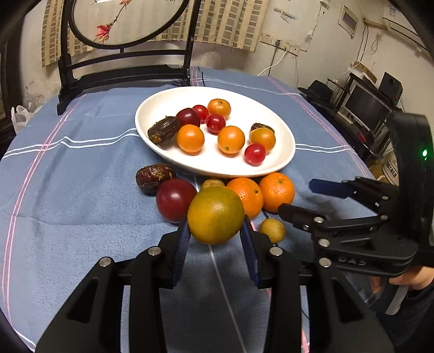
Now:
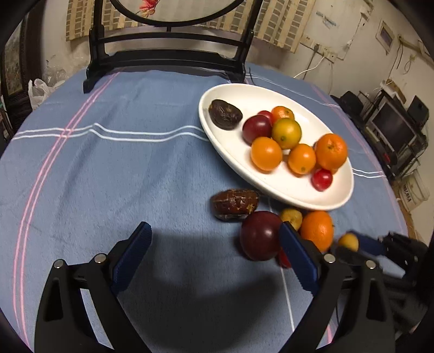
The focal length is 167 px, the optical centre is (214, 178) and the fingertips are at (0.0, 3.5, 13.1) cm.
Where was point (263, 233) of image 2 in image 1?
[170, 196]
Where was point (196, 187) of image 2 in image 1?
[131, 172]
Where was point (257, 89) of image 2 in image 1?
[197, 89]
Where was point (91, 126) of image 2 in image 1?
[61, 139]
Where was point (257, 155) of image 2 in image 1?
[180, 140]
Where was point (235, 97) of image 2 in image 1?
[176, 99]
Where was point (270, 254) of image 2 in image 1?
[182, 215]
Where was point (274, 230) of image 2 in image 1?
[183, 194]
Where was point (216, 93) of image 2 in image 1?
[157, 99]
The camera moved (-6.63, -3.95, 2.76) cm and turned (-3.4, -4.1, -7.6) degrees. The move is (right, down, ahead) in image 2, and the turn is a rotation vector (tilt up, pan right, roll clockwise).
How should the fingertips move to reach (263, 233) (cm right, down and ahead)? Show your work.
Same point in image 1: (170, 196)
Lens distortion: small
Without the rotation = (170, 196) rotated by (3.4, 4.1, 7.6) degrees = (181, 181)
Disparity in x = 181 - 263 = -82 px
Pixels from centre = 181 - 214 = -33 px
Depth = (focal length * move right - pixels from centre * move ahead) / disparity = (167 * (-6.63) - (-33) * 2.76) / (-82) = (-1107.21 - (-91.08)) / (-82) = -1016.13 / (-82) = 12.4 cm
Right of the camera ≈ 3.9 cm
Down from the camera ≈ 4.3 cm
From the fingertips = (right, down, depth) - fingertips = (3.9, 4.3, 12.4) - (0.0, 3.5, 13.1) = (3.9, 0.8, -0.7) cm
If I closed now, would that point be between the fingertips? maybe
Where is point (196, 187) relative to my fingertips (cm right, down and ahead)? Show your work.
Same point in image 1: (131, 172)
Lens distortion: too large to triangulate
Depth ≈ 16.2 cm
Right of the camera = (x - centre x) * depth / focal length = (196 - 214) * 16.2 / 167 = -1.7 cm
Down from the camera = (y - centre y) * depth / focal length = (187 - 178) * 16.2 / 167 = 0.9 cm
From the fingertips = (right, down, depth) - fingertips = (-1.7, 0.9, 16.2) - (0.0, 3.5, 13.1) = (-1.7, -2.6, 3.1) cm
If I closed now, would that point be between the fingertips? no
